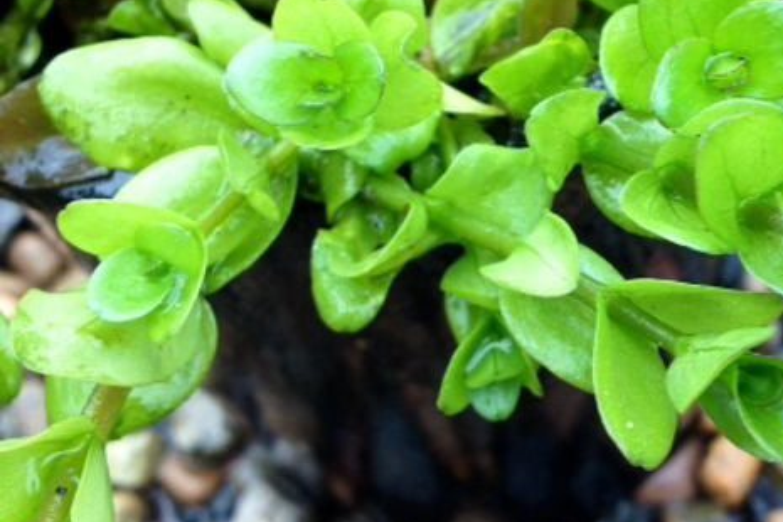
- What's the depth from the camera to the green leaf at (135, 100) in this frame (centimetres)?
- 25.5 centimetres from the camera.
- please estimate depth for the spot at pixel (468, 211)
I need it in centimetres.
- Maybe 25.0 centimetres.
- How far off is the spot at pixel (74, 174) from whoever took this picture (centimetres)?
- Depth: 26.7 centimetres.
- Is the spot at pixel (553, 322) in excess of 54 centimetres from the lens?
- No
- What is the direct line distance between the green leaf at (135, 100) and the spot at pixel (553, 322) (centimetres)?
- Estimated: 5.7 centimetres.
